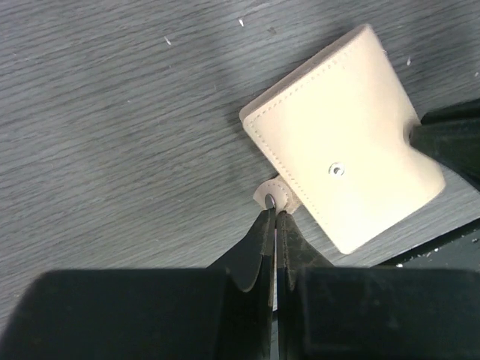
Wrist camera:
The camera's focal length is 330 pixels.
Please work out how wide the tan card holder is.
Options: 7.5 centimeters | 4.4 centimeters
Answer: 7.5 centimeters
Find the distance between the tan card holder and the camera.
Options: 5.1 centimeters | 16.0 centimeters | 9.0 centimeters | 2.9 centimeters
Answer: 16.0 centimeters
